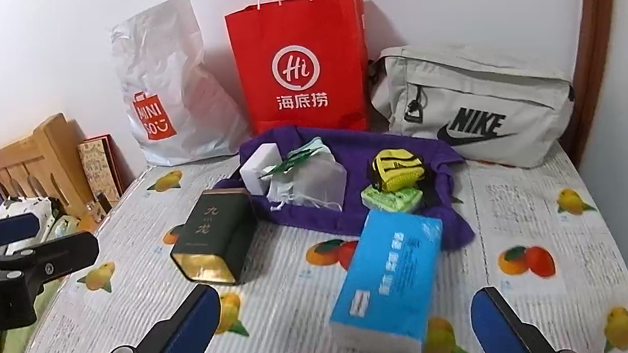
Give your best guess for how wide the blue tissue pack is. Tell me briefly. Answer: The blue tissue pack is approximately 0.085 m in width.
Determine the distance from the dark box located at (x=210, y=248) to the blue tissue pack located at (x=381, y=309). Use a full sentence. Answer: The actual distance between the dark box located at (x=210, y=248) and the blue tissue pack located at (x=381, y=309) is close to 0.206 m.
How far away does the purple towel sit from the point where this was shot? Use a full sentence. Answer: Along the camera's viewing axis, the purple towel is 0.572 m out.
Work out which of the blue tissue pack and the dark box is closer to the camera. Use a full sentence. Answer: Of the blue tissue pack and the dark box, the shallower in depth is the blue tissue pack.
